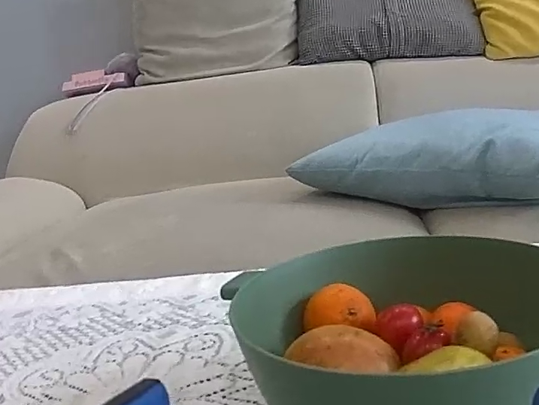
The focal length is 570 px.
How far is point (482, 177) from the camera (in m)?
0.786
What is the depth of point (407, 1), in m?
1.386
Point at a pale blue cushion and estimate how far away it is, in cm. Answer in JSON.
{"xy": [449, 159], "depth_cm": 80.5}
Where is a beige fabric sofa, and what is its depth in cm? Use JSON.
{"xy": [208, 211], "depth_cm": 89.7}
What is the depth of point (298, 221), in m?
0.812
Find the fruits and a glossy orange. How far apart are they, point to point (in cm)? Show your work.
Fruits: pixel (398, 336), depth ≈ 32.5 cm
Glossy orange: pixel (339, 307), depth ≈ 34.5 cm
Offset across the image ≈ 3.8 cm
Depth offset = 34.5 − 32.5 = 2.0 cm
Total distance = √(offset across the image² + depth offset²) = √(3.8² + 2.0²) = 4.3 cm
